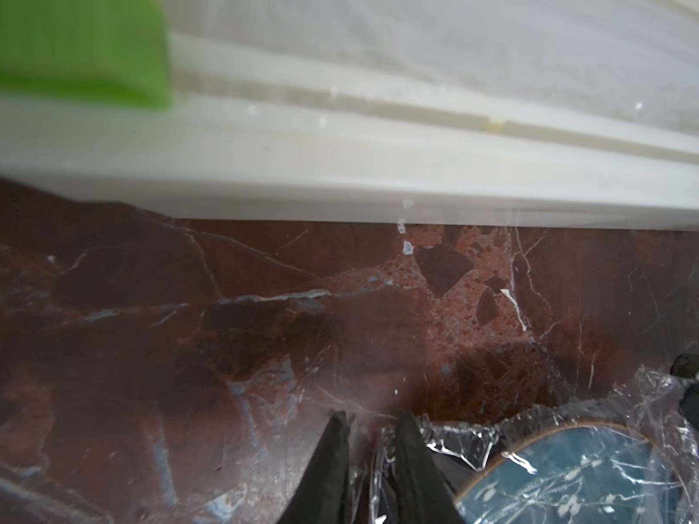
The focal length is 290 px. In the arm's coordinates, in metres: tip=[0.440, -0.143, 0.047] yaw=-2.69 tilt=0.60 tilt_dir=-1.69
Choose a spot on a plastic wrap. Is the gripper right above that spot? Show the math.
Plastic wrap: pixel (610, 459)
Going straight down, the gripper lands at: (345, 387)
Gap right in the picture ≈ 0.118 m
Gap up in the picture ≈ -0.035 m
Picture right, in the arm's axes = (cos(yaw), sin(yaw)) = (cos(-2.69), sin(-2.69)) = (-0.900, -0.436)
Picture up, in the arm's axes = (-sin(yaw), cos(yaw)) = (0.436, -0.900)
Move = gap right * picture right + gap up * picture up = 0.118 * (-0.900, -0.436) + (-0.035) * (0.436, -0.900) = (-0.121, -0.020) m
Goal = tip + move = (0.440, -0.143) + (-0.121, -0.020) = (0.319, -0.163) m
Length of the move = sqrt((-0.121)^2 + (-0.020)^2) = 0.123 m
Lined up (within 0.02 m)? 0.123 >= 0.02, so no
